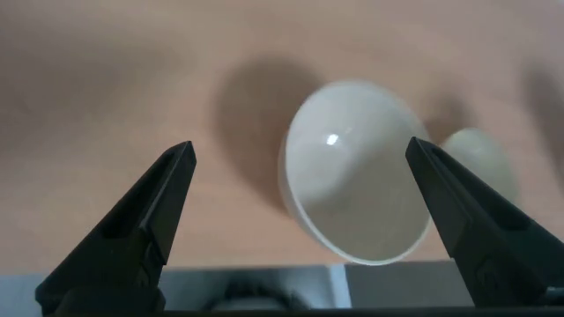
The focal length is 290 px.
the spot at pixel (242, 207) z distance from camera: 24 centimeters
the spot at pixel (452, 67) z distance from camera: 44 centimeters
the spot at pixel (17, 157) z distance from camera: 19 centimeters
the spot at pixel (24, 196) z distance from camera: 19 centimeters
the spot at pixel (558, 88) z distance from camera: 60 centimeters
